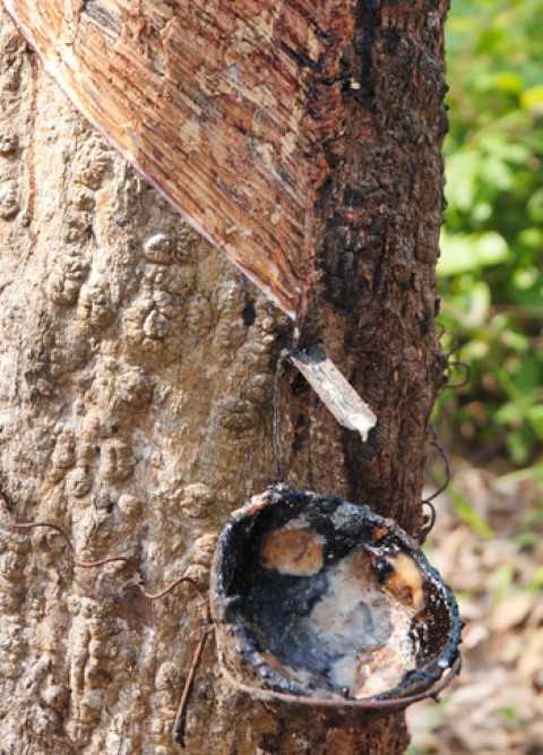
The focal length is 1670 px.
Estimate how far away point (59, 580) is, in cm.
70.5
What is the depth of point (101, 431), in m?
0.691
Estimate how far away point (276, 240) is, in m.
0.678
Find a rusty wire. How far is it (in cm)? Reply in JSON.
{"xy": [436, 492], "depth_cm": 77.5}
